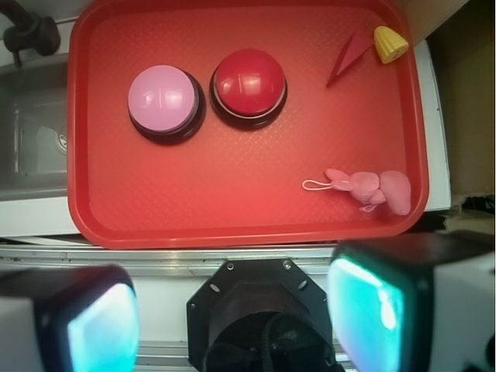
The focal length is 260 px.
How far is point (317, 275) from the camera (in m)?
0.29
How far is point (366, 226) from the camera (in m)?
0.29
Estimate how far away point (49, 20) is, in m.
0.29
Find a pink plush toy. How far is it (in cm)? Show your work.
Pixel: (373, 189)
Endpoints: (302, 184), (410, 194)
Span in the image = √((410 - 302)² + (194 - 184)²) = 108 px
Actual span ≈ 12.0 cm
Distance = focal length × actual span / span in the image = 260 × 12.0 / 108 = 28.9 cm
